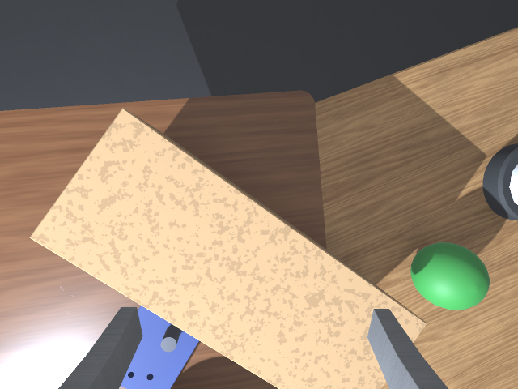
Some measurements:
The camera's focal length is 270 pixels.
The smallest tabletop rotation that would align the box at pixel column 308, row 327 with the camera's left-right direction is 36°.
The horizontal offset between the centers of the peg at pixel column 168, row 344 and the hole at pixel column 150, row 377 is 5.1 cm.
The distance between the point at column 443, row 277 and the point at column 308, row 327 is 15.5 cm.
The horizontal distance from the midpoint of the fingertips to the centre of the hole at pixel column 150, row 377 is 16.1 cm.
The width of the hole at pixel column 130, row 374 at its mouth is 0.6 cm.
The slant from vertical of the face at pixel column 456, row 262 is 42°.
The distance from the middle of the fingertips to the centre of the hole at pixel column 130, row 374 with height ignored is 16.9 cm.
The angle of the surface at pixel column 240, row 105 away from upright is 90°.
